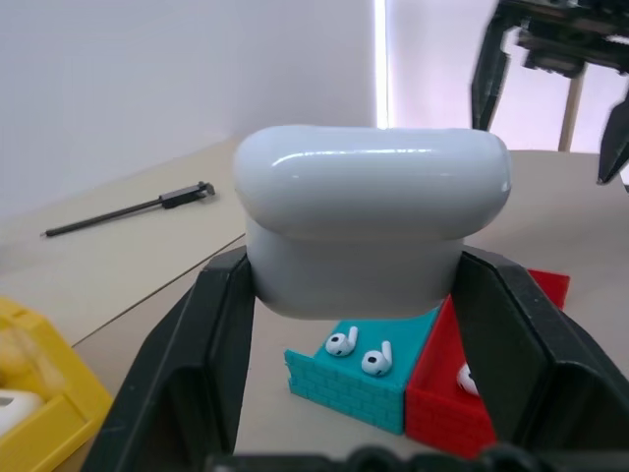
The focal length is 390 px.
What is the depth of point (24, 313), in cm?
21.8
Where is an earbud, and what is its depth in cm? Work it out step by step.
Pixel: (376, 363)
Opposite edges: (363, 358), (391, 358)
Apparent size = 391 - 363 = 28 px
Physical size ~ 1.8 cm
Distance = focal length * physical size / apparent size = 390 * 1.8 / 28 = 25.1 cm
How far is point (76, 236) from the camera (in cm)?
49.0
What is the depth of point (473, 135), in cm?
7.4
